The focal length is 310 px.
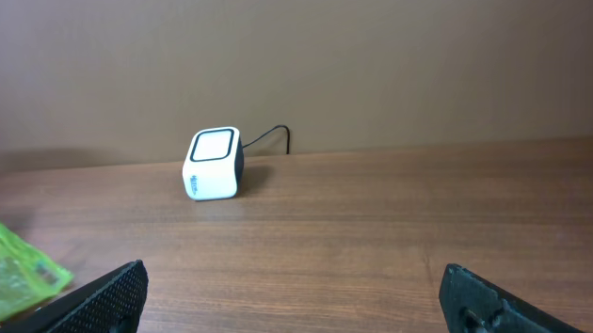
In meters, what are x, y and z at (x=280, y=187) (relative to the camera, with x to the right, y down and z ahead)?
(-0.027, 0.036, 0.520)

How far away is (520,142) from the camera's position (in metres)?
0.556

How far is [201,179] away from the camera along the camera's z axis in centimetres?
49.6

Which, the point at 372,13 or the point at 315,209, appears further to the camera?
the point at 372,13

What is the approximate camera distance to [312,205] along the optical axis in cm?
46.0

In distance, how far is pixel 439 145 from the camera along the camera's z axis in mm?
588

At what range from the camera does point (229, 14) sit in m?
0.531

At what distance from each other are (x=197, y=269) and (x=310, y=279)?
5.51 inches

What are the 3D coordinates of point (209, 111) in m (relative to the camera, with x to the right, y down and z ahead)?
(-0.180, -0.113, 0.627)

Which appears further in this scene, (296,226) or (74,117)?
(74,117)

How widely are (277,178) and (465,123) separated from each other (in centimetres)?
36.3

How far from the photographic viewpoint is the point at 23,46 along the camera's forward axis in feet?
2.014

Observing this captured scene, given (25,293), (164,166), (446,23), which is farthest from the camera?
(164,166)

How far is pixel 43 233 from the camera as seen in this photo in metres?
0.485

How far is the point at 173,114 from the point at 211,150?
0.611ft

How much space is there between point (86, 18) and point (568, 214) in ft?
2.722

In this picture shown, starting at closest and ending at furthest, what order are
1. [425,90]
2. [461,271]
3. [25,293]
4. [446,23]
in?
[461,271] < [25,293] < [446,23] < [425,90]

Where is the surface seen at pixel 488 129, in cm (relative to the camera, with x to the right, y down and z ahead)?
(35.6, -6.9, 56.5)

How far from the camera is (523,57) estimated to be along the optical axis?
501mm

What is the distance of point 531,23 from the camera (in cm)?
47.6

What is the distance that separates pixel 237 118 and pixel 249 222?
263 millimetres

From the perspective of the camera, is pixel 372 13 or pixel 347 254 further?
pixel 372 13

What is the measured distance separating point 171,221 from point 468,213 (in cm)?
42.4
